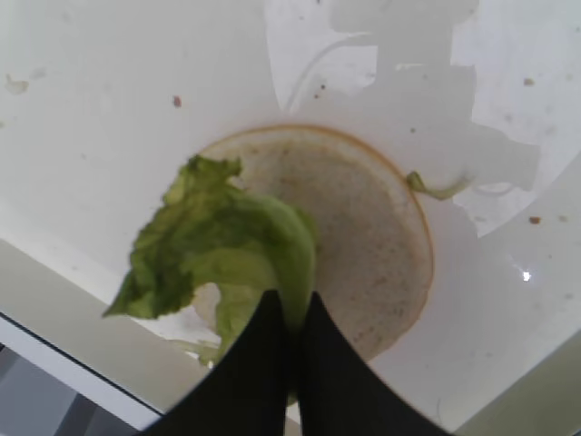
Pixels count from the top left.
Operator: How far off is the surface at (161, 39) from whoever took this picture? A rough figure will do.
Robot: 15 centimeters
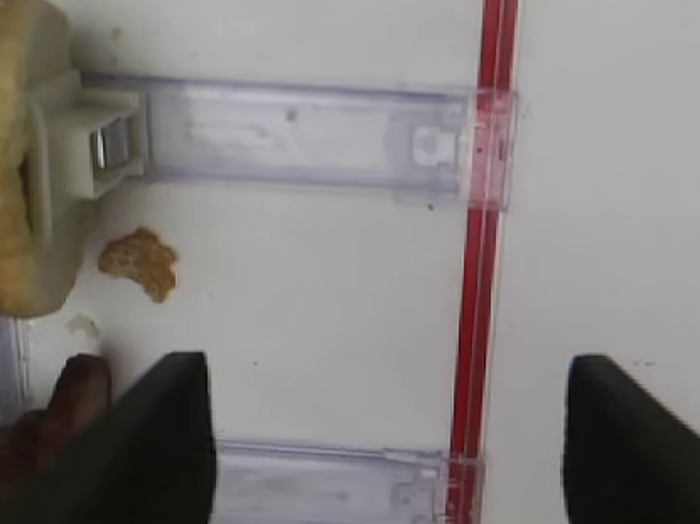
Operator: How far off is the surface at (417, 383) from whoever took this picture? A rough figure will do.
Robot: 29 centimeters
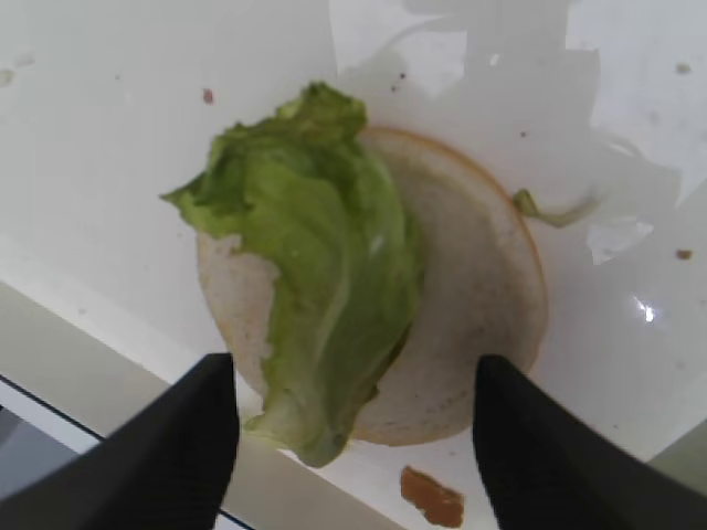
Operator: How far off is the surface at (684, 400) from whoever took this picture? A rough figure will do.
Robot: 14 centimeters
